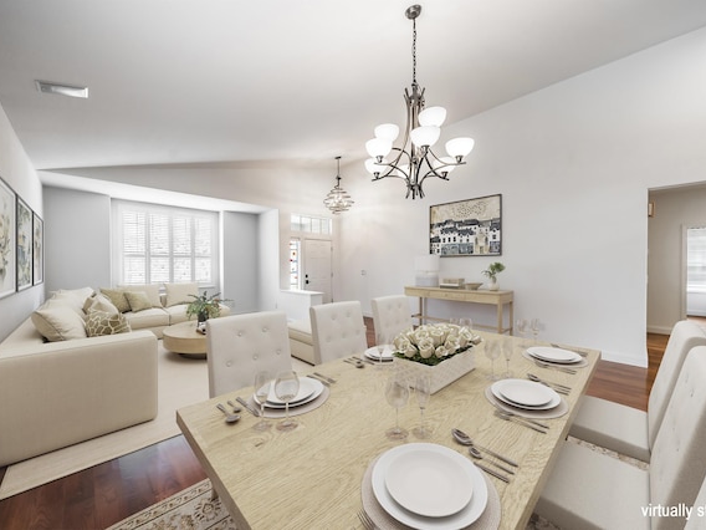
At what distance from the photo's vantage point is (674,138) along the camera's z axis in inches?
122

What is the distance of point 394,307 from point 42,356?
91.3 inches

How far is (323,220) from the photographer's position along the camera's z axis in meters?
7.02

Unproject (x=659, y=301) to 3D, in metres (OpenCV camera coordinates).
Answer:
(4.98, 0.59, 4.88)

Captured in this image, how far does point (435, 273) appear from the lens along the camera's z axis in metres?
4.85

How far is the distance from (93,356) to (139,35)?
2.05 meters

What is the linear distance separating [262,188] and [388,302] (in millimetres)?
4491

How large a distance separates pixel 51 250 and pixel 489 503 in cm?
645

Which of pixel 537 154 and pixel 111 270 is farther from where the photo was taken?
pixel 111 270

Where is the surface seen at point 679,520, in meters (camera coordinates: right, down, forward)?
(0.82, 0.64, 0.76)

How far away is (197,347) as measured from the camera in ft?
11.8

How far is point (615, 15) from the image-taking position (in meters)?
2.62

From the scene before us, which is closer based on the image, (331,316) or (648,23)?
(331,316)

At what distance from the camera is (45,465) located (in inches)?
74.0

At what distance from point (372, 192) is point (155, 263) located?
4.35 meters

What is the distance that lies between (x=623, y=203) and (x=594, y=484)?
3.52 meters

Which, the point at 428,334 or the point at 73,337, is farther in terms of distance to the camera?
the point at 73,337

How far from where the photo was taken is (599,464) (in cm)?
114

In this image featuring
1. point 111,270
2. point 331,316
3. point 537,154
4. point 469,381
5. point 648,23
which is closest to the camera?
point 469,381

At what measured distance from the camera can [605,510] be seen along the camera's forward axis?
0.94 meters

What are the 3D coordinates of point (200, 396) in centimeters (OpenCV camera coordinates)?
(-135, 117, 279)

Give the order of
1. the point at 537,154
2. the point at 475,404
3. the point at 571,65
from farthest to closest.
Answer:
the point at 537,154, the point at 571,65, the point at 475,404

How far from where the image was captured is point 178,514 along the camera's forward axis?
1520mm
